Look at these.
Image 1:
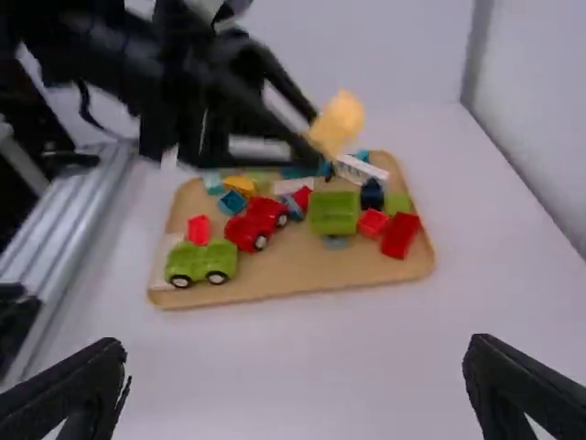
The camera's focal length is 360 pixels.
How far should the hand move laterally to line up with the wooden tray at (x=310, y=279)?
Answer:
About 19 mm to the right, I think.
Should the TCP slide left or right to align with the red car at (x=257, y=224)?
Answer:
I'd say left.
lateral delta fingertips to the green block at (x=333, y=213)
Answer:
Around 51 mm to the right.
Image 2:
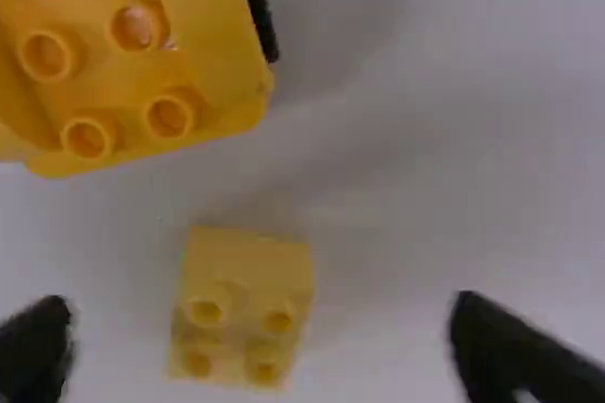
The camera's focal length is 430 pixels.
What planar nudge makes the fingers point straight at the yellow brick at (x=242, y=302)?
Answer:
Just 5 mm to the left and 1 mm up.
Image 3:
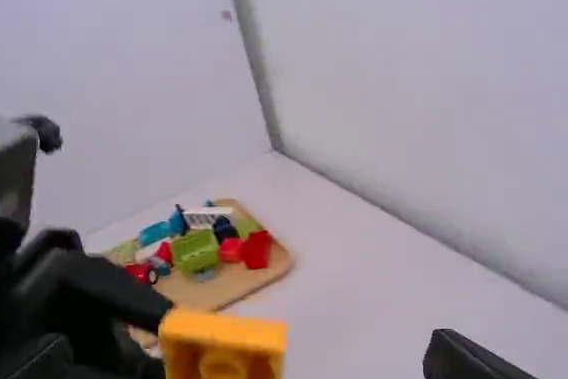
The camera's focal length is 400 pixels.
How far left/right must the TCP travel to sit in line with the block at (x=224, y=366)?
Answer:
From here, 7 mm to the left.
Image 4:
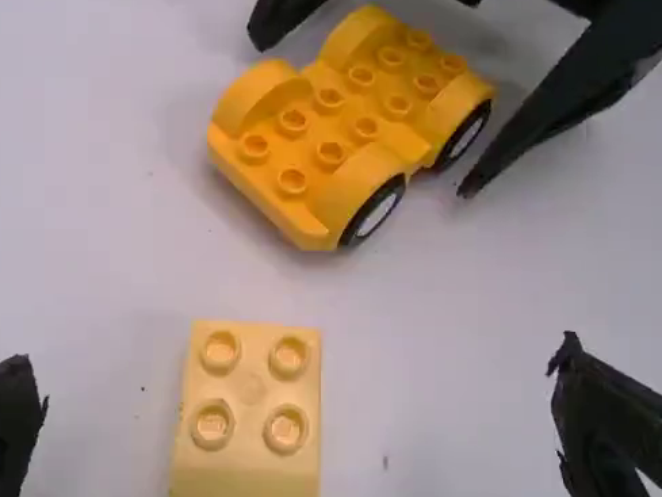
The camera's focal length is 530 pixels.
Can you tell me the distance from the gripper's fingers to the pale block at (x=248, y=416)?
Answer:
Distance is 29 mm.
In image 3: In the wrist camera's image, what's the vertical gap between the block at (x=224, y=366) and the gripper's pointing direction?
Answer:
That's 12 mm down, gripper frame.
